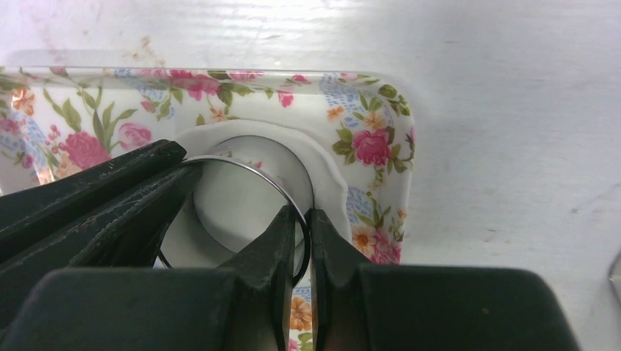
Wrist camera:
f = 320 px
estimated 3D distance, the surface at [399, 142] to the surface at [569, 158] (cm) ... 7
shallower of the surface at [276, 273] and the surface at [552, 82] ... surface at [276, 273]
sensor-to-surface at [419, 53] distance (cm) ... 12
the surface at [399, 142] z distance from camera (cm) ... 14
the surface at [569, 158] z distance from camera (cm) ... 13
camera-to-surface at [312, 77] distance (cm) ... 13
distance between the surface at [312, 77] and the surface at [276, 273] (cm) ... 9
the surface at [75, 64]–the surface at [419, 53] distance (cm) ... 16
